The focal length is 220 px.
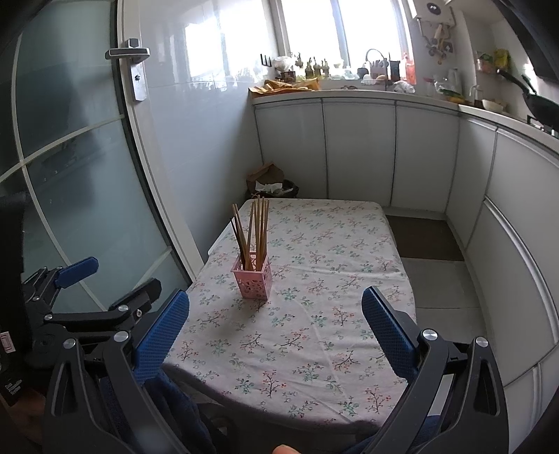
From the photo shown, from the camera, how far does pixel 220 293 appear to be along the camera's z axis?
55.1 centimetres

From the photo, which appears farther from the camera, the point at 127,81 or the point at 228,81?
the point at 228,81

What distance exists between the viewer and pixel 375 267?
0.55 m

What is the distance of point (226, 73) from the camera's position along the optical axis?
2.682ft

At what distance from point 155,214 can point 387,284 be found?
0.62 metres

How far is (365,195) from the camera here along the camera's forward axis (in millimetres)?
1213

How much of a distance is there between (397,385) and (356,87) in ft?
5.59

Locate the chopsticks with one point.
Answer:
(257, 231)

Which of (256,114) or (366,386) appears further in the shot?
(256,114)

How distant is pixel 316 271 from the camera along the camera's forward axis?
1.904ft

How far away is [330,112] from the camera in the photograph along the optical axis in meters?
1.00

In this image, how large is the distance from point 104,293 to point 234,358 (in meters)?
0.32

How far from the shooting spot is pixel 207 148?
31.66 inches

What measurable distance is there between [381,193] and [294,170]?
0.55 m

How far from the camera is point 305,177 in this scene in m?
1.28

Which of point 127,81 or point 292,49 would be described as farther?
point 292,49

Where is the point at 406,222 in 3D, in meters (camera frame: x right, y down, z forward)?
(0.830, -0.058, 1.187)

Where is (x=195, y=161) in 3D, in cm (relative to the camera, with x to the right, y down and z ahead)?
(-30.8, -26.7, 75.5)
